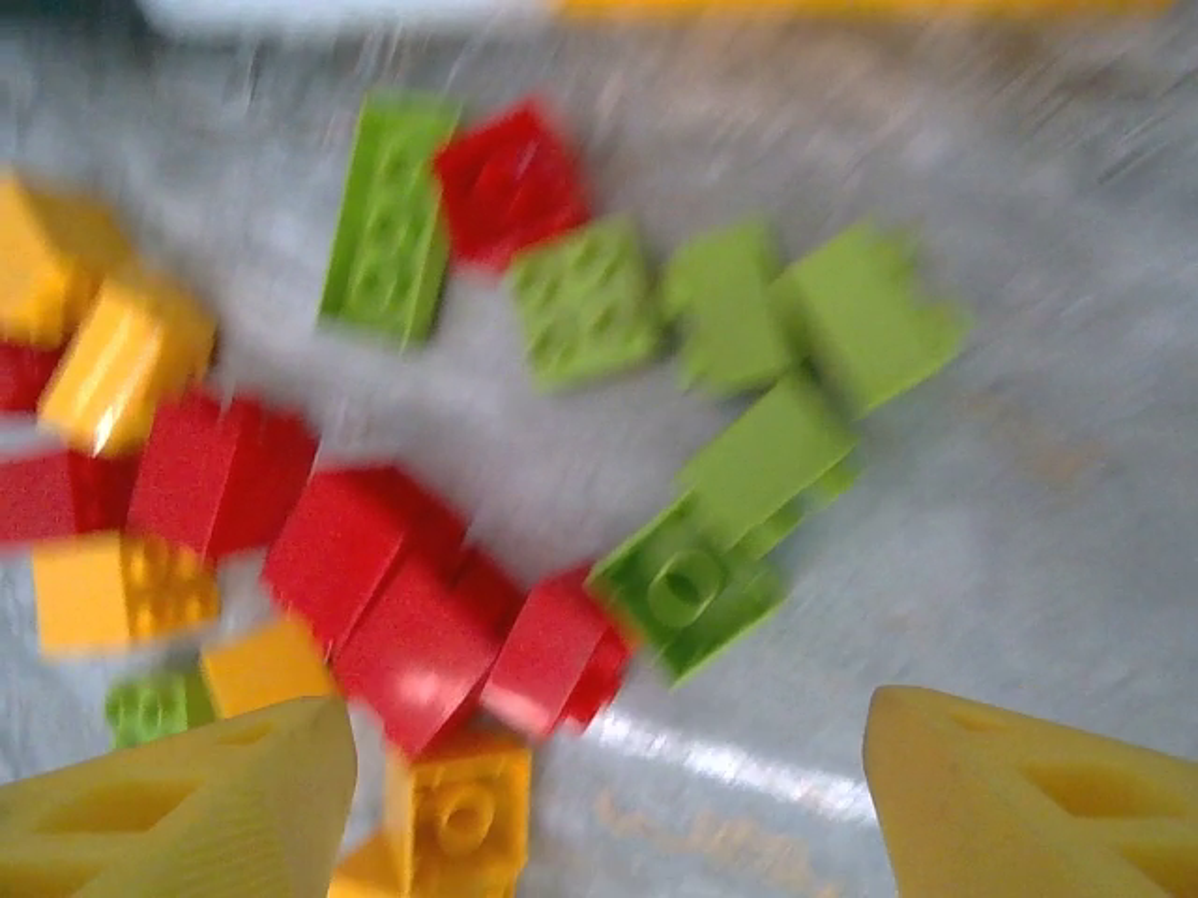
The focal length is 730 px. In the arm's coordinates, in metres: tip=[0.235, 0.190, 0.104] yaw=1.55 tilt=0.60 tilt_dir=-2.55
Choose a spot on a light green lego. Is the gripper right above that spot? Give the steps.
Light green lego: at (686, 584)
Where the gripper would land: (725, 622)
Gap right in the picture ≈ -0.009 m
Gap up in the picture ≈ 0.008 m
Picture right, in the arm's axes = (cos(yaw), sin(yaw)) = (cos(1.55), sin(1.55)) = (0.021, 1.000)
Picture up, in the arm's axes = (-sin(yaw), cos(yaw)) = (-1.000, 0.021)
Move = gap right × picture right + gap up × picture up = -0.009 × (0.021, 1.000) + 0.008 × (-1.000, 0.021) = (-0.008, -0.009) m
Target = tip + move = (0.235, 0.190) + (-0.008, -0.009) = (0.227, 0.181) m
Length of the move = √((-0.008)² + (-0.009)²) = 0.012 m
Lined up (within 0.02 m)? 0.012 < 0.02, so yes
